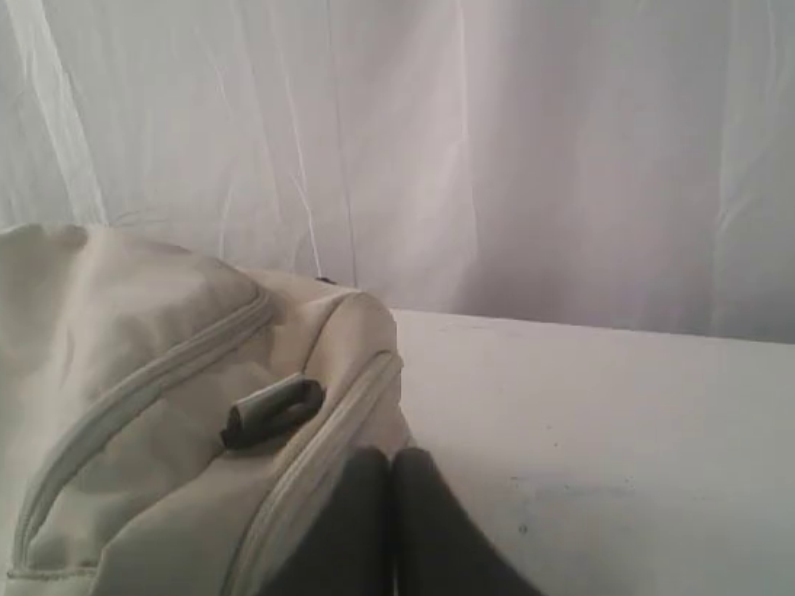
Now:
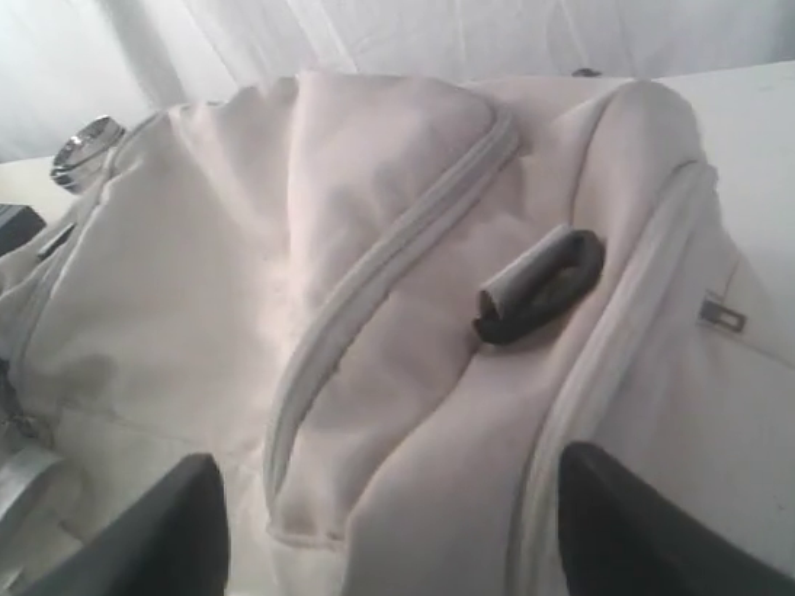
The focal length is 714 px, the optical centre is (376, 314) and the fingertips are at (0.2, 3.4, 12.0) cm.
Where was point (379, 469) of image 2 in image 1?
[133, 519]
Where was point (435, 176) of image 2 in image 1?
[208, 323]
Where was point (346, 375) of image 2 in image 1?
[111, 454]
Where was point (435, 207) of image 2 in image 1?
[204, 344]
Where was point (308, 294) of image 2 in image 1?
[85, 389]
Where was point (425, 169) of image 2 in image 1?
[200, 317]
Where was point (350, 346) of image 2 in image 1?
[117, 434]
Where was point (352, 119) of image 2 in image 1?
[143, 270]
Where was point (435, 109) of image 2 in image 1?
[214, 278]
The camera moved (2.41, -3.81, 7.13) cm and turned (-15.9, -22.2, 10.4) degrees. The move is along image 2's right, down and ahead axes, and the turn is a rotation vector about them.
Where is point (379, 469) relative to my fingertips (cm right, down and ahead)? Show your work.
Match in image 1: (133, 519)
Lens distortion: small
With the camera's turn undone = (133, 519) rotated by (15.9, 22.2, -10.4) degrees = (442, 322)
Disparity in y = 322 - 469 = -147 px
Pixels from centre = 322 - 314 = 8 px
Depth = (focal length × move down - pixels from centre × move ahead) / disparity = (714 × (-3.81) - 8 × 7.13) / (-147) = (-2720.34 - 57.04) / (-147) = -2777.38 / (-147) = 18.9 cm
Right of the camera = (x - centre x) × depth / focal length = (379 - 376) × 18.9 / 714 = 0.1 cm
Down from the camera = (y - centre y) × depth / focal length = (469 - 314) × 18.9 / 714 = 4.1 cm
From the fingertips = (right, down, depth) - fingertips = (0.1, 4.1, 18.9) - (0.2, 3.4, 12.0) = (-0.1, 0.7, 6.9) cm
Between the fingers? no
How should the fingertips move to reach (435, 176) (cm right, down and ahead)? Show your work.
Match in image 1: (208, 323)
Lens distortion: small
With the camera's turn undone = (208, 323) rotated by (15.9, 22.2, -10.4) degrees = (474, 126)
Disparity in y = 126 - 176 = -50 px
Pixels from centre = 126 - 314 = -188 px
Depth = (focal length × move down - pixels from centre × move ahead) / disparity = (714 × (-3.81) - (-188) × 7.13) / (-50) = (-2720.34 - (-1340.44)) / (-50) = -1379.9 / (-50) = 27.6 cm
Right of the camera = (x - centre x) × depth / focal length = (435 - 376) × 27.6 / 714 = 2.3 cm
Down from the camera = (y - centre y) × depth / focal length = (176 - 314) × 27.6 / 714 = -5.3 cm
From the fingertips = (right, down, depth) - fingertips = (2.3, -5.3, 27.6) - (0.2, 3.4, 12.0) = (2.1, -8.7, 15.6) cm
Between the fingers? no
